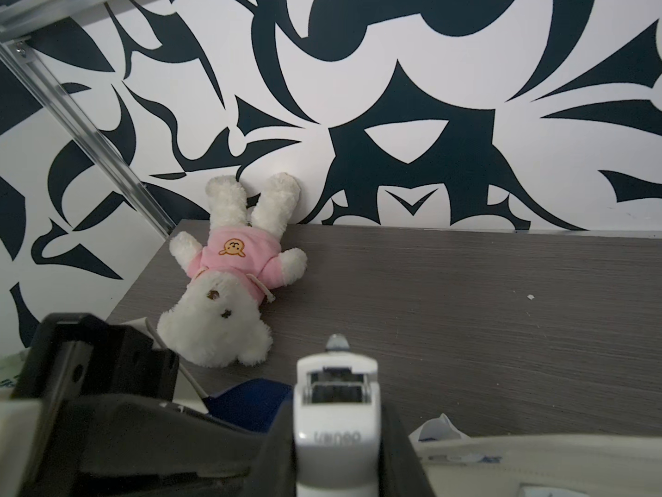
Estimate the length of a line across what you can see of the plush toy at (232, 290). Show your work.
Real span ≈ 28.1 cm
Endpoints: (222, 366), (246, 194)
Apparent span = sqrt((246 - 222)^2 + (366 - 194)^2) = 174 px
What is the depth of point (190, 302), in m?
0.409
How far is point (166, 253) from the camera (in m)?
0.672
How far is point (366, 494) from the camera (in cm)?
7.3
